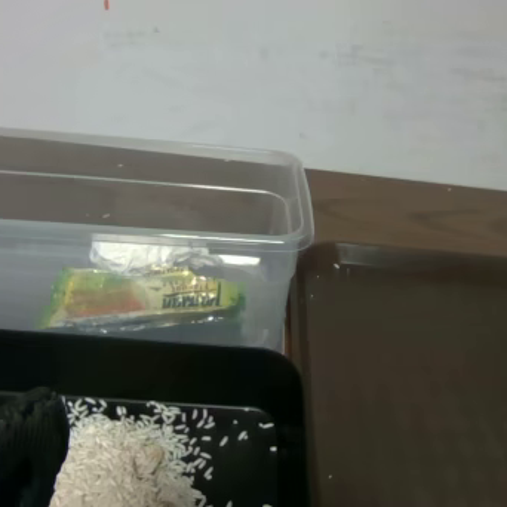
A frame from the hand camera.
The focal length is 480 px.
The dark brown serving tray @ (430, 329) sits on which side of the fingers, left or right? Right.
how far do the fingers have to go forward to get to the dark brown serving tray
A rough figure will do. Spell it out. Twenty-three centimetres.
